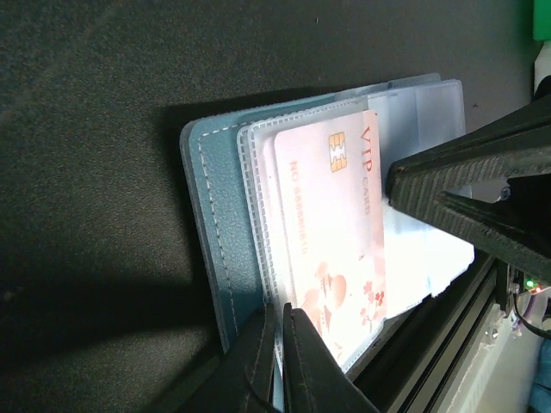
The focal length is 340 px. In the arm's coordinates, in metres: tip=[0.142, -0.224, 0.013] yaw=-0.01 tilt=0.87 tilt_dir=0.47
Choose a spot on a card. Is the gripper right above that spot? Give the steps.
Card: at (328, 161)
Going straight down, the gripper lands at: (278, 325)
Offset right in the picture ≈ 0.021 m
Offset up in the picture ≈ 0.047 m
Picture right, in the arm's axes = (cos(yaw), sin(yaw)) = (cos(-0.01), sin(-0.01)) = (1.000, -0.010)
Picture up, in the arm's axes = (-sin(yaw), cos(yaw)) = (0.010, 1.000)
Move = offset right × picture right + offset up × picture up = 0.021 × (1.000, -0.010) + 0.047 × (0.010, 1.000) = (0.021, 0.047) m
Goal = tip + move = (0.142, -0.224) + (0.021, 0.047) = (0.163, -0.177) m
Length of the move = √(0.021² + 0.047²) = 0.051 m
Lined up (within 0.02 m)? 0.051 ≥ 0.02, so no
